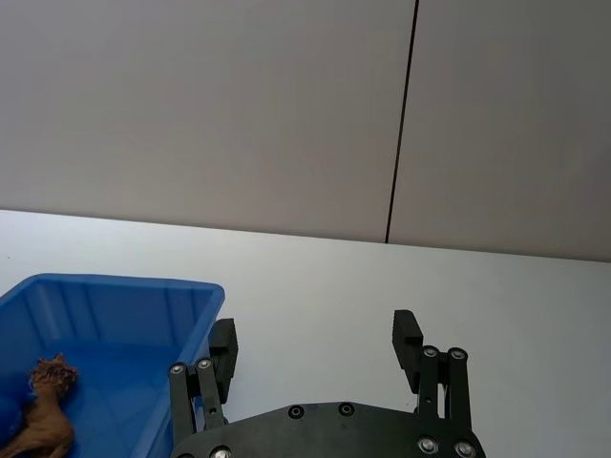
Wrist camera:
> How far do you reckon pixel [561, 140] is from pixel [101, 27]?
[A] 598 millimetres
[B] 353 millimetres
A
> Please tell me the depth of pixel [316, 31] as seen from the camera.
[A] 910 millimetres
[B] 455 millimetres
B
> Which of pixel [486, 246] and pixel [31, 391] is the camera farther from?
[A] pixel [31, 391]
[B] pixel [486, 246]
B
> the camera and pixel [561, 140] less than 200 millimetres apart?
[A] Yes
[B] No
B
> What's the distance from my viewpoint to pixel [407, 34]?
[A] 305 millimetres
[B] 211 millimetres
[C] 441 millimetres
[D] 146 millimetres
C
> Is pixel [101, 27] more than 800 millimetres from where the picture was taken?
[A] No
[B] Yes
A
